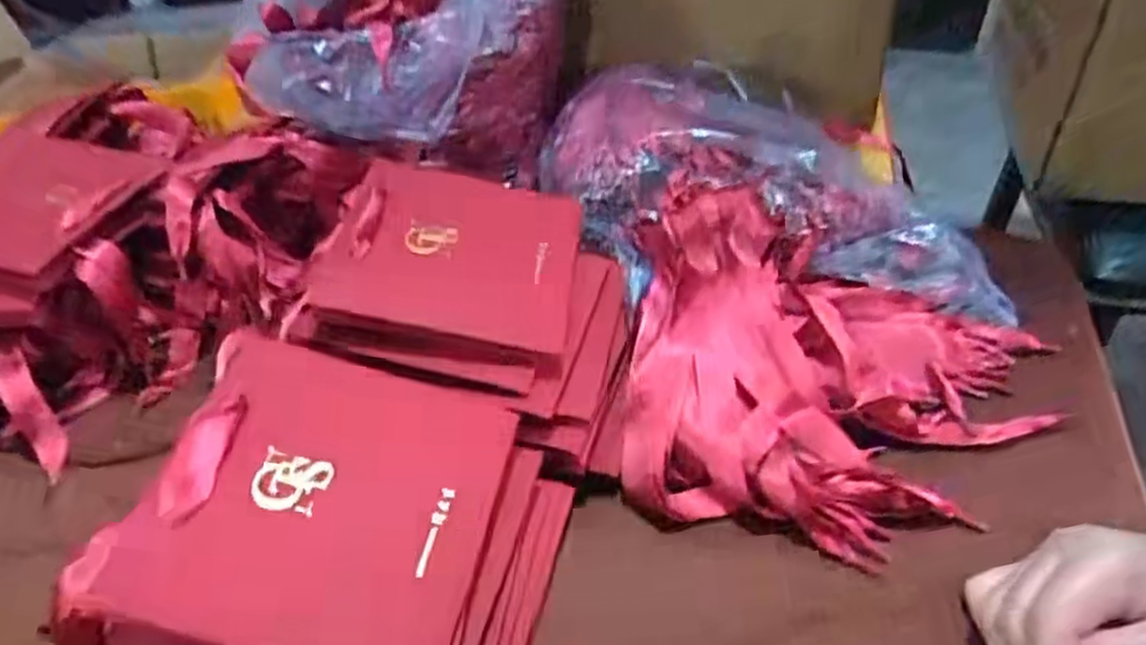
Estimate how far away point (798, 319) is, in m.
0.464
